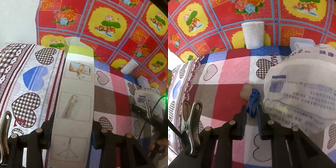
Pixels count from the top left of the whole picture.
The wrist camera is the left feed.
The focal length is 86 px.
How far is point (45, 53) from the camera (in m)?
0.268
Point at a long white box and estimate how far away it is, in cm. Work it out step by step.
Location: (77, 94)
Edge pixels: (56, 106), (93, 112)
Size in the image = sqrt((93 - 56)^2 + (112 - 106)^2) = 37 px
Physical size ≈ 4.1 cm
Distance = focal length * physical size / size in the image = 86 * 4.1 / 37 = 9.5 cm
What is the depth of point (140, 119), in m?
0.233
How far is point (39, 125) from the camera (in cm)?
16.8
